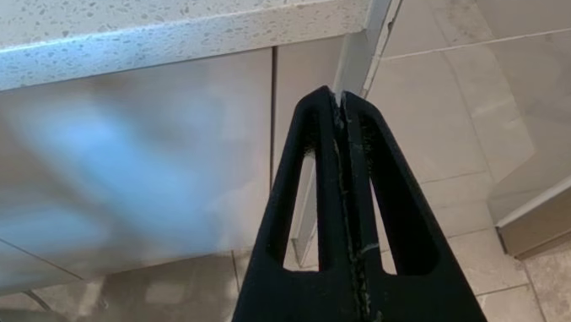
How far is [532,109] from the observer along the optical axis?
45.4cm

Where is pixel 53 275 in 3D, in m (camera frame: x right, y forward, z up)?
(-0.340, 0.804, -0.168)

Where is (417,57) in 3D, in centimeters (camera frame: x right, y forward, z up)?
(8.1, 33.0, 6.4)

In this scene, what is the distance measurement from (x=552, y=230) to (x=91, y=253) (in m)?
0.63

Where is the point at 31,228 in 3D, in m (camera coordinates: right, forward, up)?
(-0.281, 0.603, -0.074)

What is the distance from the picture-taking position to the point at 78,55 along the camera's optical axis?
0.29 m

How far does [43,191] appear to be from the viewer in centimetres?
51.3

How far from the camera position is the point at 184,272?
90.0cm

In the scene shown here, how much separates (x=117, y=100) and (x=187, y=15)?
4.54 inches

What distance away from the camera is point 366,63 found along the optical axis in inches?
12.84

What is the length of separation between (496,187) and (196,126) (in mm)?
406

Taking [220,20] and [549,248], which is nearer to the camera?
[220,20]

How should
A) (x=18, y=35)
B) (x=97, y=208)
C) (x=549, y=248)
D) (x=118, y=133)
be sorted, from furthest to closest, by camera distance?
(x=549, y=248) → (x=97, y=208) → (x=118, y=133) → (x=18, y=35)

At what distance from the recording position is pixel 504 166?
59.8 centimetres

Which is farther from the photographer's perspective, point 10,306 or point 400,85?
point 10,306

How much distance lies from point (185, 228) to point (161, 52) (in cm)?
44.1

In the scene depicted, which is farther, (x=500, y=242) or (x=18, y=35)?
(x=500, y=242)

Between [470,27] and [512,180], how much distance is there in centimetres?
39.7

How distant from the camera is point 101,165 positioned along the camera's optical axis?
474 millimetres

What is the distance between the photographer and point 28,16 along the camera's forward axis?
28.5cm

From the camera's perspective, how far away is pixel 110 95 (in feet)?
1.20

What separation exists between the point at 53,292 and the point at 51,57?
2.301 ft

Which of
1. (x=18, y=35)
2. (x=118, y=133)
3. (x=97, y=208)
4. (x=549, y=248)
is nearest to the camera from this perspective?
(x=18, y=35)
